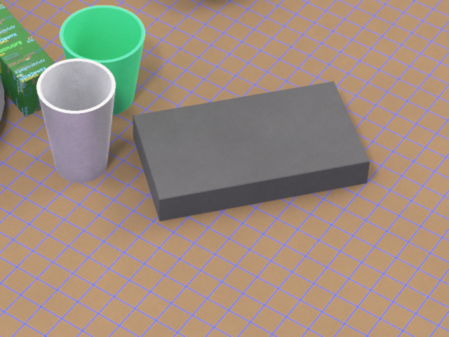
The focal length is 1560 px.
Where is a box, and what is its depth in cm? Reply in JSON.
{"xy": [248, 150], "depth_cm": 141.1}
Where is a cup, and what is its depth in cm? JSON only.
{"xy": [106, 43], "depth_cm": 148.9}
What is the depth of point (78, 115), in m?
1.343
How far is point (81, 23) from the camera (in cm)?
146.6
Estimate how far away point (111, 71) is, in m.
1.424
